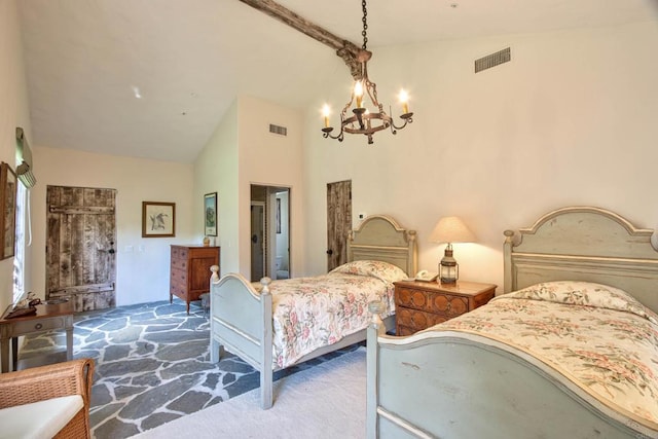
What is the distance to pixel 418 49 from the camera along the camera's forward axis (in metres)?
4.27

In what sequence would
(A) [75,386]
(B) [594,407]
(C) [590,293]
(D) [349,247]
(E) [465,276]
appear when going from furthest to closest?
1. (D) [349,247]
2. (E) [465,276]
3. (C) [590,293]
4. (A) [75,386]
5. (B) [594,407]

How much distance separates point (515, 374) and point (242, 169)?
15.6 ft

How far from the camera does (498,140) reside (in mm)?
3553

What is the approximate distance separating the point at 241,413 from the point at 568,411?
2220 mm

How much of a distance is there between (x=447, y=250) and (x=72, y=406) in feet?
11.3

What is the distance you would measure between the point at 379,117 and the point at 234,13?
8.52ft

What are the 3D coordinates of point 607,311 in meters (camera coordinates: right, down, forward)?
(2.07, 0.68, 2.44)

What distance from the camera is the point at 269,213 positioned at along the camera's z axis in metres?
7.43

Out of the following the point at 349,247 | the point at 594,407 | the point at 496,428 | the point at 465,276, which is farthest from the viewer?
the point at 349,247

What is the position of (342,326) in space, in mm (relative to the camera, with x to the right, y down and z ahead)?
(138, 1062, 3250)

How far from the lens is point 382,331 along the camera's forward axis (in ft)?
6.00

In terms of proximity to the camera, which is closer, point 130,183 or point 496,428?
point 496,428

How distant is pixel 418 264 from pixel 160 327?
3783mm

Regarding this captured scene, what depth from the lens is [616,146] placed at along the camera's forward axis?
9.34ft

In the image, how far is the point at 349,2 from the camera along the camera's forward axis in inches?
133

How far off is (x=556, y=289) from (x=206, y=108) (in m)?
5.38

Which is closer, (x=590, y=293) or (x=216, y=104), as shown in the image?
(x=590, y=293)

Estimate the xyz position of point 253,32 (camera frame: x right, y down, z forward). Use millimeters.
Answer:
(-970, -2402, 4199)

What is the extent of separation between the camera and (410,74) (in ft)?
14.3

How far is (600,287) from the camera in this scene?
104 inches

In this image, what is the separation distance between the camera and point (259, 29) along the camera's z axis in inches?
164
